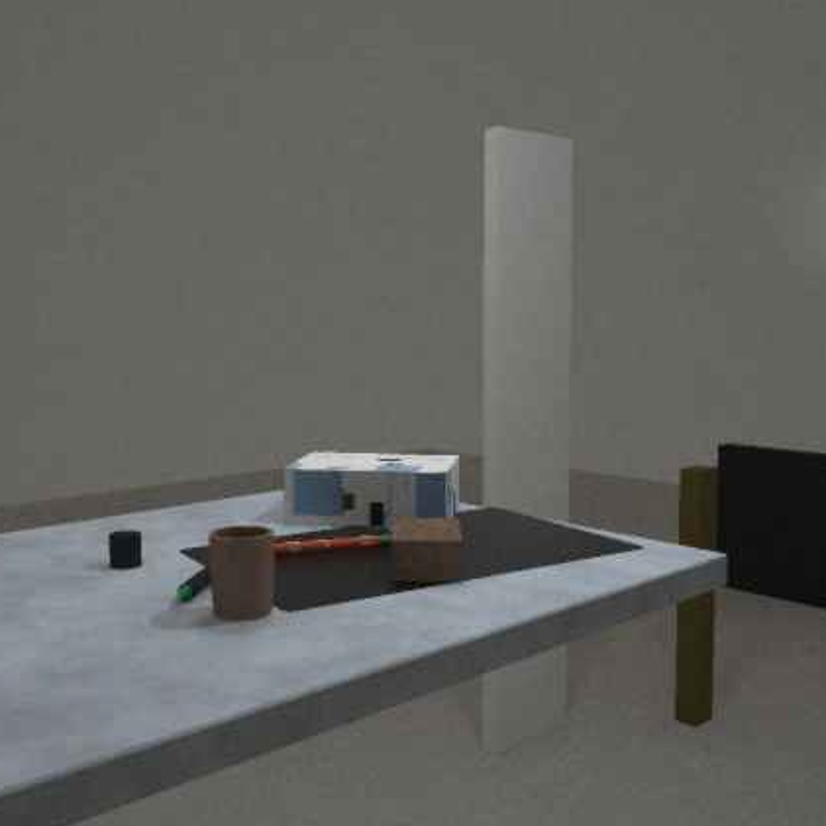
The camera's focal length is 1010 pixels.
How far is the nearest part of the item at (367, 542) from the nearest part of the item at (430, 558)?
33 mm
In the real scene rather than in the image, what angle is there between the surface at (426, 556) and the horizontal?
90 degrees
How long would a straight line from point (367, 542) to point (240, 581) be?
233 mm
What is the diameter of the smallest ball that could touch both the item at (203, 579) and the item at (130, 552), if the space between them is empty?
74 mm
